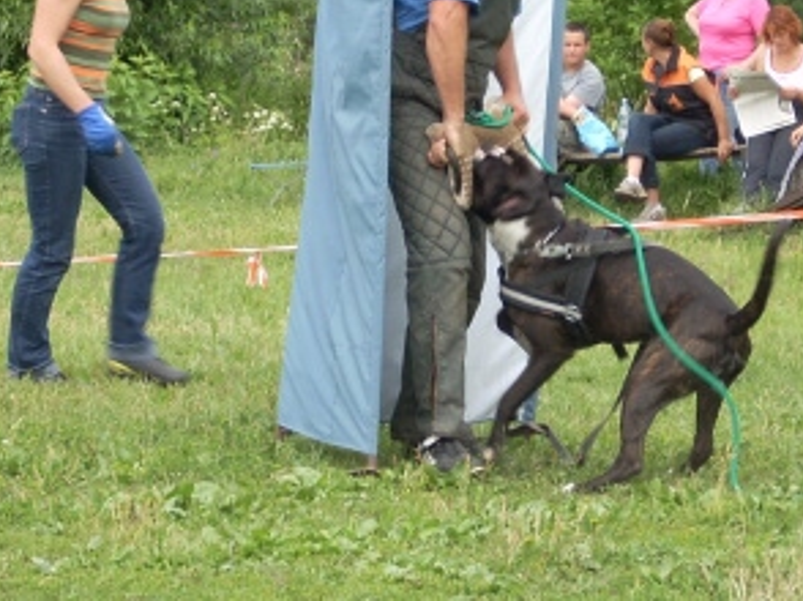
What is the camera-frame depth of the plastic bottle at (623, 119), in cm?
1526.2
